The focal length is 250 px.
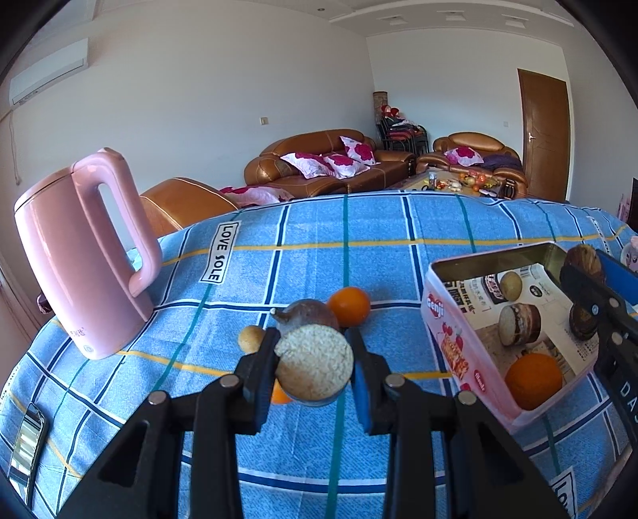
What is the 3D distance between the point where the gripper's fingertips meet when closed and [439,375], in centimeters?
10.3

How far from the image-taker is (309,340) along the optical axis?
98 mm

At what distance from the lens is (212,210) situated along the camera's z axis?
0.902 m

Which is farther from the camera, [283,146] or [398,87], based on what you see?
[398,87]

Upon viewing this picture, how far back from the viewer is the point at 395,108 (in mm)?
3141

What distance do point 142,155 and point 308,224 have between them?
6.639ft

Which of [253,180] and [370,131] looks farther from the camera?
[370,131]

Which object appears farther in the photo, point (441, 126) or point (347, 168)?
point (441, 126)

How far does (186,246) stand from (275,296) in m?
0.171

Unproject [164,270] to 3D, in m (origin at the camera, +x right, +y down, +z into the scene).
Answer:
(-0.214, -0.004, 0.308)

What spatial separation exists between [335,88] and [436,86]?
170.0 centimetres

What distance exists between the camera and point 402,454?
0.150 feet

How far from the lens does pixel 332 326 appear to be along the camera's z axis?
17.1 cm

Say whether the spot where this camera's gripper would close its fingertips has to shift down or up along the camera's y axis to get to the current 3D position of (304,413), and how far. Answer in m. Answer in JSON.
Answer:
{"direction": "down", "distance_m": 0.059}

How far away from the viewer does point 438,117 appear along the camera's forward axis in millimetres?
2933

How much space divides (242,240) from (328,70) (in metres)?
3.576

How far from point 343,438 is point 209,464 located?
10.9cm

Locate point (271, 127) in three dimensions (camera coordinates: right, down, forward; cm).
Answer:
(-44.1, -158.0, 228.5)

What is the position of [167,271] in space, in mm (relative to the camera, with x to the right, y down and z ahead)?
(-206, -3, 304)

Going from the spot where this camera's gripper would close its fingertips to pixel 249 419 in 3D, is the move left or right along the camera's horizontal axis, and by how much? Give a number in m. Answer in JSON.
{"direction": "left", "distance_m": 0.019}

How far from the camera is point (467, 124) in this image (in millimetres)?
2688

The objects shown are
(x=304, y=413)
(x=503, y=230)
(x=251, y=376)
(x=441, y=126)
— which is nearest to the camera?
(x=251, y=376)

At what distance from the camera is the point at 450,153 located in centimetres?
256.7

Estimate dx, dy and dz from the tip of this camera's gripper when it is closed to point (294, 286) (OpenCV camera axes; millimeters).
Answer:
(-18, -21, 122)

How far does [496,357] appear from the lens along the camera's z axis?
144mm

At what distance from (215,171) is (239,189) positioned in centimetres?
89.9

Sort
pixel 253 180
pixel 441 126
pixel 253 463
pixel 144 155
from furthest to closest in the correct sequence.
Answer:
pixel 441 126
pixel 253 180
pixel 144 155
pixel 253 463
